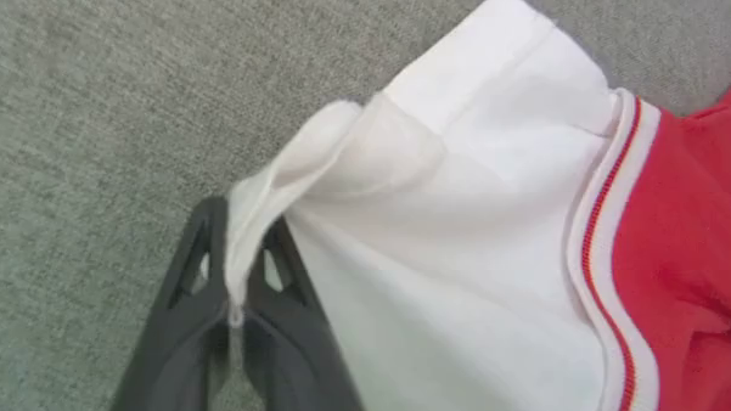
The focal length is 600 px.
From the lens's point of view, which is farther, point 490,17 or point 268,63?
point 490,17

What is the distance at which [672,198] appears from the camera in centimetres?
18.5

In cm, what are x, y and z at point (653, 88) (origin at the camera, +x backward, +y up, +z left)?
(-20.8, 3.8, -9.2)

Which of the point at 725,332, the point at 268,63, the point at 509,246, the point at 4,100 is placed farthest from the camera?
the point at 725,332

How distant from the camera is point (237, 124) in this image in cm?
12.6

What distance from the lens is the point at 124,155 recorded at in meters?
0.114

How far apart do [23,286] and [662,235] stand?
0.162 meters

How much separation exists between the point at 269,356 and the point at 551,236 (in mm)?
105

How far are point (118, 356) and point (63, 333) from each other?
0.039ft

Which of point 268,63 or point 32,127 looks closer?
point 32,127

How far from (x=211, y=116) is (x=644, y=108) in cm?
12.4

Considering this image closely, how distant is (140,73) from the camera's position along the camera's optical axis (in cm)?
11.4

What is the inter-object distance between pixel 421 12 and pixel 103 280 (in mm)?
100

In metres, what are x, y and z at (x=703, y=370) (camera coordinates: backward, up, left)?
(-0.187, -0.044, -0.091)

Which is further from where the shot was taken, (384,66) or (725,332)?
(725,332)

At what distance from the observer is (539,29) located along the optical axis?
0.536ft

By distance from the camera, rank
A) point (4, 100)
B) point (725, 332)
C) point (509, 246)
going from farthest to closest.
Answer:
1. point (725, 332)
2. point (509, 246)
3. point (4, 100)

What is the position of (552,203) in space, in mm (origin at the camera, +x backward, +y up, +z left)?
(-163, 1, -46)

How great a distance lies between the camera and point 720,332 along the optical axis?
19.5cm

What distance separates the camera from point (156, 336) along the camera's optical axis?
0.236 ft

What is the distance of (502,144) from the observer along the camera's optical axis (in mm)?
156

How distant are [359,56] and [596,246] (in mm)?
78

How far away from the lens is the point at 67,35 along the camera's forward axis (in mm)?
106
